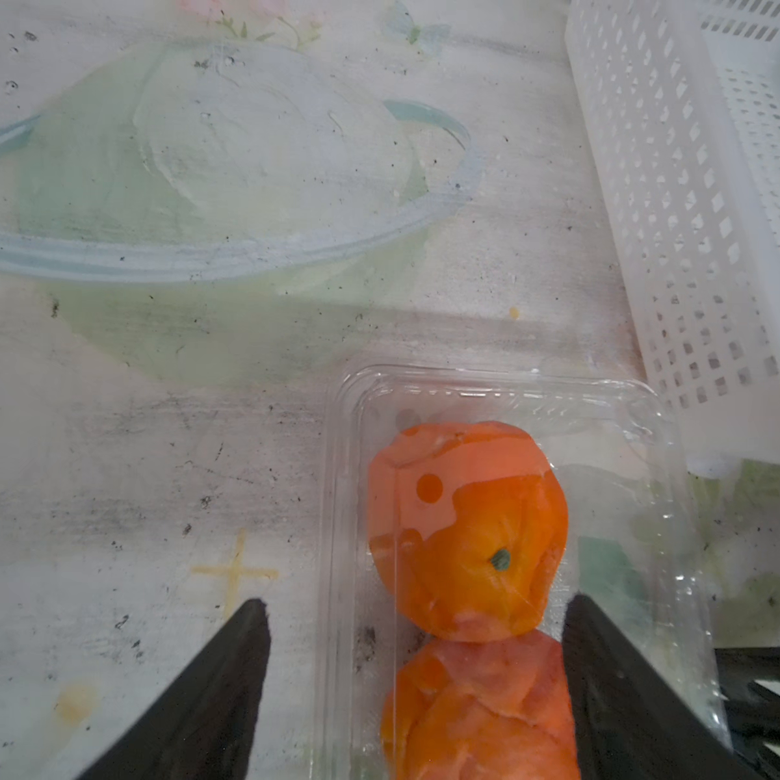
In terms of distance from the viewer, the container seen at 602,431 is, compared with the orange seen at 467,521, farther.
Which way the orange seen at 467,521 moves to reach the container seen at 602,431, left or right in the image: right.
